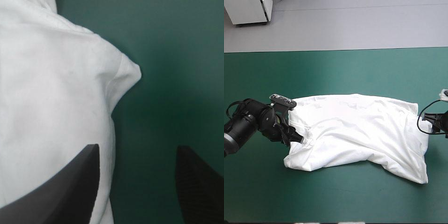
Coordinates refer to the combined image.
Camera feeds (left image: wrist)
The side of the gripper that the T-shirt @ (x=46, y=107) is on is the left.
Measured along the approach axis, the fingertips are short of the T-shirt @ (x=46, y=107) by 6cm.
